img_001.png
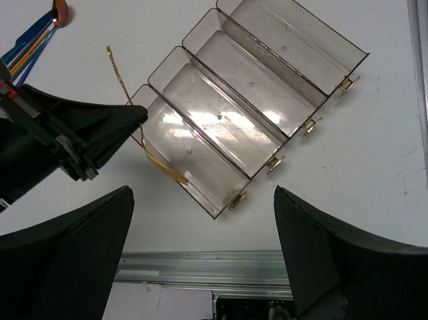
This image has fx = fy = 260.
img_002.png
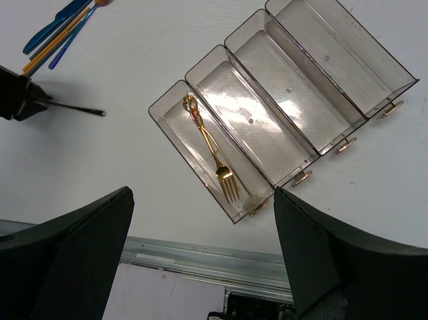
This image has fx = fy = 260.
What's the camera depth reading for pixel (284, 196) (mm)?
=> ~131 mm.
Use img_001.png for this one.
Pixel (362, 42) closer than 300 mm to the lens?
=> No.
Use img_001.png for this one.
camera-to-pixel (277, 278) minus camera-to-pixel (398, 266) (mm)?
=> ~368 mm.
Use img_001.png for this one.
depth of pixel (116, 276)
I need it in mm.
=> ~467 mm.
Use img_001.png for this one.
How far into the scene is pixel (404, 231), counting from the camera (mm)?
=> ~394 mm.
